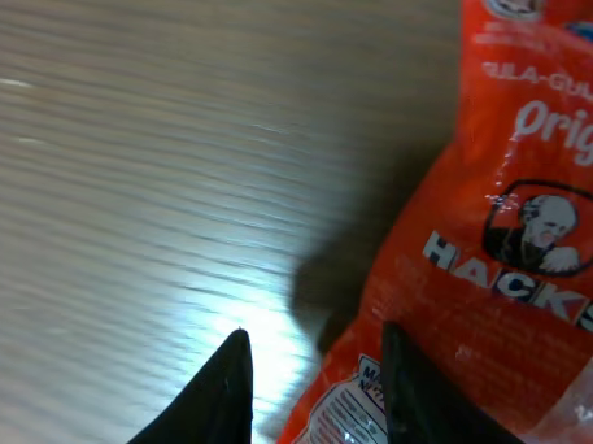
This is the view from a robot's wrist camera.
Q: For a straight-on approach to the packet at (548, 274), what lateral and vertical repositioning does the gripper need first? In millimeters, please.
A: The move is 44 mm right and 28 mm up.
